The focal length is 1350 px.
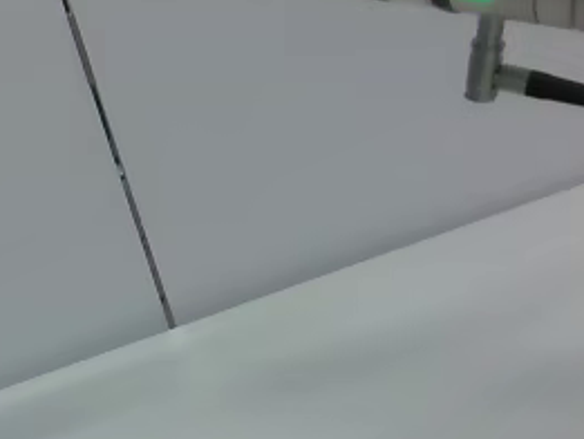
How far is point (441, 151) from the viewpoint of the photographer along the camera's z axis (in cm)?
93.3

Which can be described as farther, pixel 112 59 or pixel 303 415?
pixel 112 59

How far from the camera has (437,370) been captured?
70.0 centimetres

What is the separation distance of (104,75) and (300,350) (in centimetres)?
22.3

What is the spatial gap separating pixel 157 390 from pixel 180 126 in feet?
0.61

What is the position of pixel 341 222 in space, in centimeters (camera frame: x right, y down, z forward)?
(3.3, 0.2, 92.5)

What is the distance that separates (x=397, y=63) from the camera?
2.993ft

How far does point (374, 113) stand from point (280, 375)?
23.0 centimetres

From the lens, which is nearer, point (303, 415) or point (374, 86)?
point (303, 415)

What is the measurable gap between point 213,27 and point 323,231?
6.13 inches

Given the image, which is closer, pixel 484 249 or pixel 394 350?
pixel 394 350

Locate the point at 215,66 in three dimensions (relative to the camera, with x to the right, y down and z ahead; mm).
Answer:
(-49, -98, 881)

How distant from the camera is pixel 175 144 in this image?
88.6cm

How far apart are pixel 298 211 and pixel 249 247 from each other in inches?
1.60

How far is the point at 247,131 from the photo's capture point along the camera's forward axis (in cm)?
89.6

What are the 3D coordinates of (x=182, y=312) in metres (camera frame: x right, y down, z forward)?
(-0.073, 0.062, 0.910)

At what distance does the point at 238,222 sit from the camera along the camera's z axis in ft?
2.98

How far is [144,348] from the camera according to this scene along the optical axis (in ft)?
2.87

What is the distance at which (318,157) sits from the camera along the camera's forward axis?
91.2 cm

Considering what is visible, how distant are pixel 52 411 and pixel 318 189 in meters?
0.24

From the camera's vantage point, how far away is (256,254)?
3.000 ft
